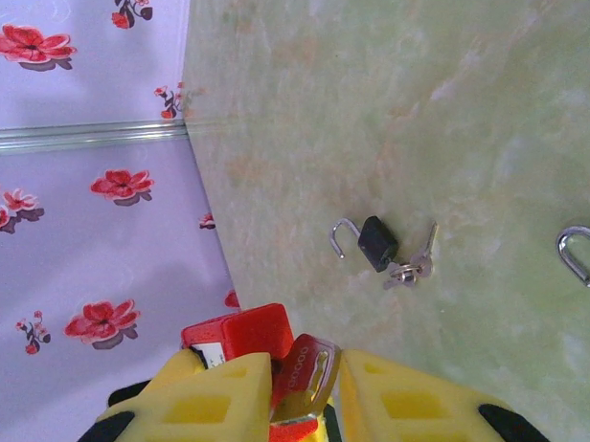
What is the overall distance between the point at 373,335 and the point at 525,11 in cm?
24.0

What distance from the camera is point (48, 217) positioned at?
695 millimetres

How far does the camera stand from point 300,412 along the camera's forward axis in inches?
3.44

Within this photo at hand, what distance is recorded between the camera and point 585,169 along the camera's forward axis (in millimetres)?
149

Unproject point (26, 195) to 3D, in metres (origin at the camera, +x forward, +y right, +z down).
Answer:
(0.698, -0.504, -0.047)

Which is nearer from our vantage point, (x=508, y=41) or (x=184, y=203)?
(x=508, y=41)

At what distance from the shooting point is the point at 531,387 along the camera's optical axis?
18.8 cm

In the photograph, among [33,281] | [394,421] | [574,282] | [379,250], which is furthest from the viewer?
[33,281]

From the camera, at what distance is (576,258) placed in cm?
15.8

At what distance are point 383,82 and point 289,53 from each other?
136mm

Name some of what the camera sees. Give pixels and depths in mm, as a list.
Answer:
- small black padlock (377, 244): 259 mm
- red-headed key (313, 374): 93 mm

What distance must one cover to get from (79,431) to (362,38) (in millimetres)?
680

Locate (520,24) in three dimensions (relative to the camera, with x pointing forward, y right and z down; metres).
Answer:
(0.162, 0.099, -0.086)

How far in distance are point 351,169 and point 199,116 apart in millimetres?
451

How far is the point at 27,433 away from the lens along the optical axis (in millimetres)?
560

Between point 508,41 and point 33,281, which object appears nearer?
point 508,41

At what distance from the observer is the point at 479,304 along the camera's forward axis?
0.207 meters

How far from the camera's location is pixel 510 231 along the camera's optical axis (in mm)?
183
